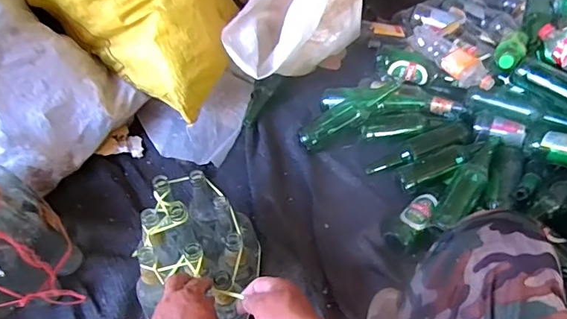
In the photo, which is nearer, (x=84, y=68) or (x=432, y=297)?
(x=432, y=297)

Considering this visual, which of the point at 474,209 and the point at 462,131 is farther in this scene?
the point at 462,131

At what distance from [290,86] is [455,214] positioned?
1.741 feet

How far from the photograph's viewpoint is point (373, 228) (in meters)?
0.98

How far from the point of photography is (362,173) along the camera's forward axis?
3.497ft

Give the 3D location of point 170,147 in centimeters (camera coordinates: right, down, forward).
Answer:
(-27.2, -2.6, 111.0)

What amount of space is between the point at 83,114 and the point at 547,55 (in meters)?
1.03

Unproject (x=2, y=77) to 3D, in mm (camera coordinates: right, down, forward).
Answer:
(-542, -156, 906)

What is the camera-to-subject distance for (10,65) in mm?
910

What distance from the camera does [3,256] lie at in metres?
0.80

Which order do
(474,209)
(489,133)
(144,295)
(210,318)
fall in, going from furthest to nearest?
(489,133)
(474,209)
(144,295)
(210,318)

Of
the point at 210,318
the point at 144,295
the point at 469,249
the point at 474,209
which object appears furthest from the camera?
the point at 474,209

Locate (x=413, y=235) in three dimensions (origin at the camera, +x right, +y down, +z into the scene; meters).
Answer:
(0.273, 0.160, 0.942)

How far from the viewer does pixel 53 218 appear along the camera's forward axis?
93.0cm

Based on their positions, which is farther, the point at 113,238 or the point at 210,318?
the point at 113,238

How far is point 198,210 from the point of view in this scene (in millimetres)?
835

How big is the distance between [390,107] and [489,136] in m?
0.24

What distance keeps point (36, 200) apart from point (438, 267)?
79.9cm

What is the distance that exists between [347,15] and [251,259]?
68.7 cm

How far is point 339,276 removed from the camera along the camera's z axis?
3.078 ft

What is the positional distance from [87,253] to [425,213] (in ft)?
2.39

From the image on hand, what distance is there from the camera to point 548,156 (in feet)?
3.21

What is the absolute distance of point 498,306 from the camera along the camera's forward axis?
15.83 inches
